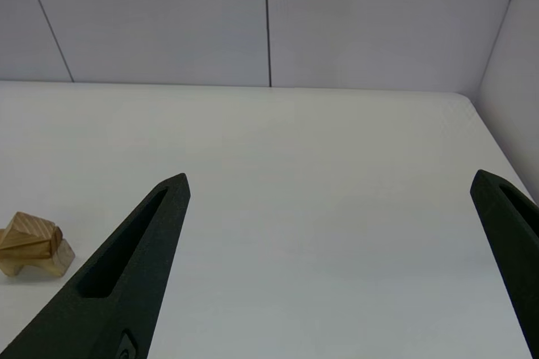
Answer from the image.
If a marble started at the rectangular building blocks at (x=0, y=249) and rolled straight toward the right edge of the photo, would it cross the photo's centre line?
yes
Does the triangular building blocks at (x=29, y=232) come after or before the image centre in a right-to-left scan?
after
